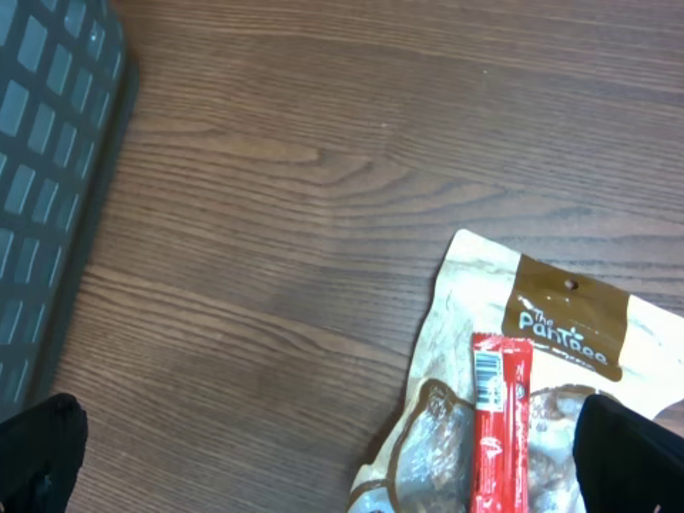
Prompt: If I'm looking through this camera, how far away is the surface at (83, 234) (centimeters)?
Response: 32.2 centimeters

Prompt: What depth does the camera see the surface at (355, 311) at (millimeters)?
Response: 311 millimeters

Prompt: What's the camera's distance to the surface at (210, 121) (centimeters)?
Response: 35.0 centimeters

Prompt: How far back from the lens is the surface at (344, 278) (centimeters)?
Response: 31.6 centimeters

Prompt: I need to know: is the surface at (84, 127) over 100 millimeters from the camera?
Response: yes

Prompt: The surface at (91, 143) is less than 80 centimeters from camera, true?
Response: yes

